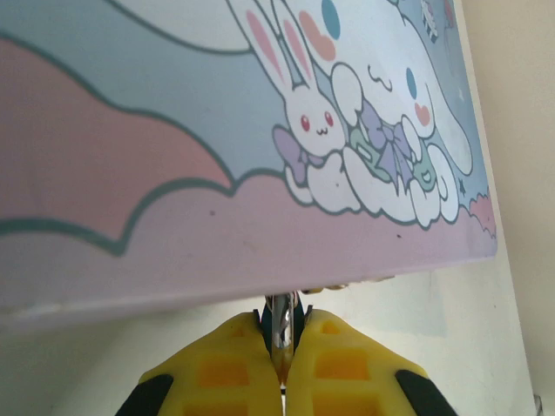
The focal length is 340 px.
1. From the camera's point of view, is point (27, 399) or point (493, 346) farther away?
Point (493, 346)
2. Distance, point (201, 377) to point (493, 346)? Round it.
About 42 centimeters
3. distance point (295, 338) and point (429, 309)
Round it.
About 22 centimeters
